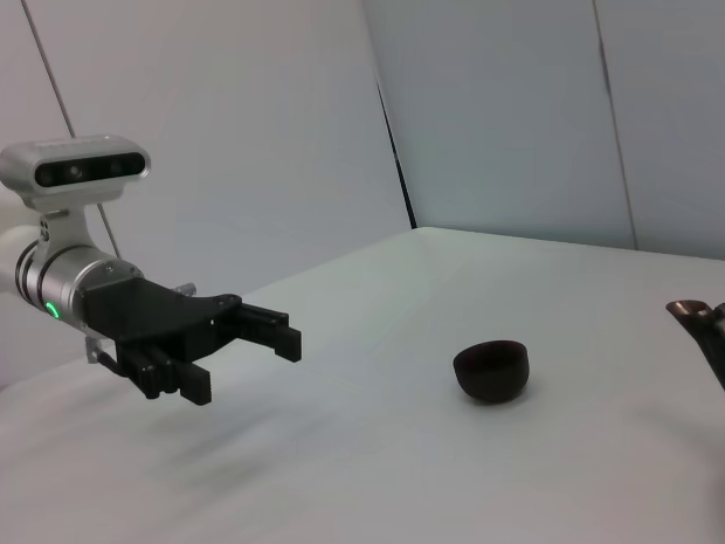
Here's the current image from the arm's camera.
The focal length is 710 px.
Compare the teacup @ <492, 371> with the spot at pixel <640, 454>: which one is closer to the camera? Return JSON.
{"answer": "spot at pixel <640, 454>"}
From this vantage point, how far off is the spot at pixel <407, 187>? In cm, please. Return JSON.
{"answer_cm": 102.1}
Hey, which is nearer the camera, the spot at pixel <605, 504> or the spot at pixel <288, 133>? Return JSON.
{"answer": "spot at pixel <605, 504>"}
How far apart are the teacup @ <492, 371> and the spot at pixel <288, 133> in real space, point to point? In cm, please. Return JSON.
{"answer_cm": 53.8}
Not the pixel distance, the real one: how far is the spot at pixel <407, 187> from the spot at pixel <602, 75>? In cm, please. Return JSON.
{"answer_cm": 39.4}
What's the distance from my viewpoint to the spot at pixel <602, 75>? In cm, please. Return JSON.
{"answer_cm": 66.7}
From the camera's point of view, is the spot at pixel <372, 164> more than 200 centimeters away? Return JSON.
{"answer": false}
